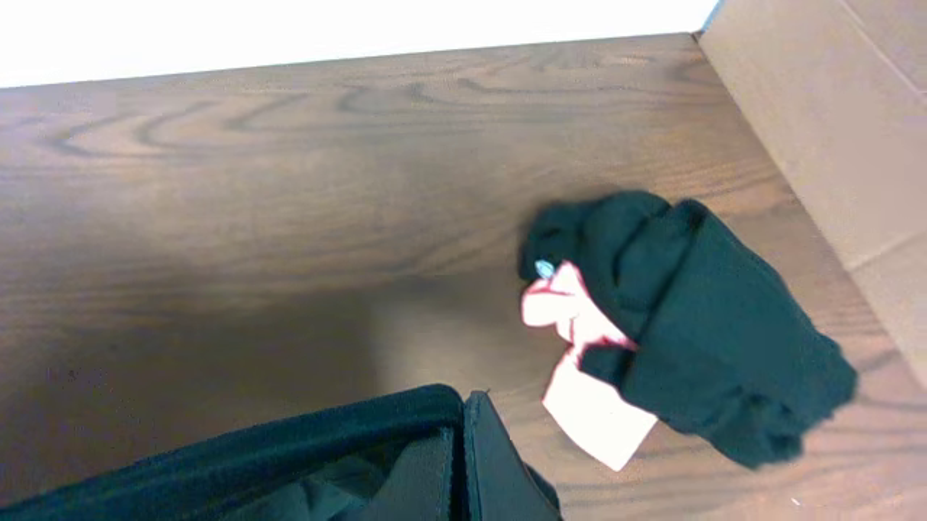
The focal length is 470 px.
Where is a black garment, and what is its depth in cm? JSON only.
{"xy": [735, 371], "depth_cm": 37.8}
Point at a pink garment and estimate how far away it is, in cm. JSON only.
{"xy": [600, 420], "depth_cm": 43.5}
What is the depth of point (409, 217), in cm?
53.5
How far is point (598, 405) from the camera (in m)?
0.437
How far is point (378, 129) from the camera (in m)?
0.591
